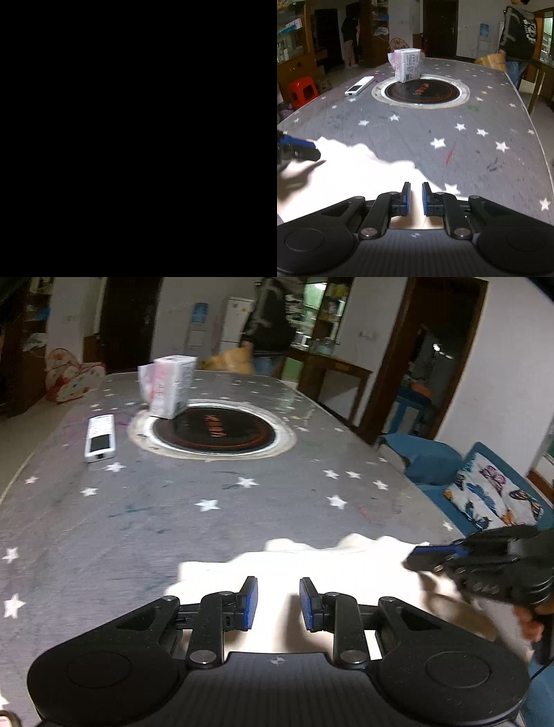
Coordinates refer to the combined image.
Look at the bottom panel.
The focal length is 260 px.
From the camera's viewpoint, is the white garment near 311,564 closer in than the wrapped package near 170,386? yes
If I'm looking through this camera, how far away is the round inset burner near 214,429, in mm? 441 mm
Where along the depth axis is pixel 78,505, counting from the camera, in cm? 22.2 cm
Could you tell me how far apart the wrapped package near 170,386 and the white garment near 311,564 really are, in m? 0.409 m
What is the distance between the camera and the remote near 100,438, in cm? 30.9 cm
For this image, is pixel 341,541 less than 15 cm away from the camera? no
